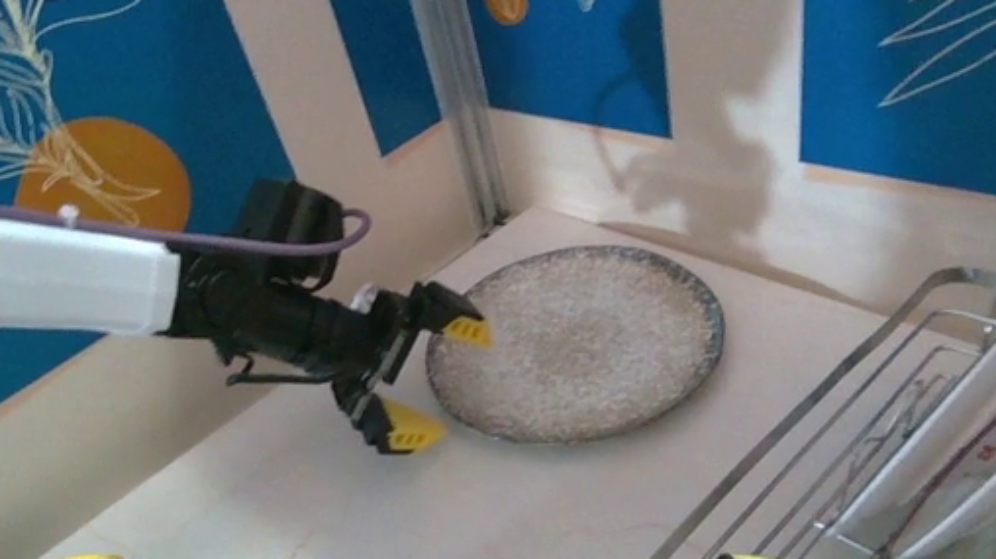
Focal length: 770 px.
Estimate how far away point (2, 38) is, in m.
0.61
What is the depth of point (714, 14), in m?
0.63
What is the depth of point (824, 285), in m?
0.70
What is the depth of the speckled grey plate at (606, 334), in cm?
70.1
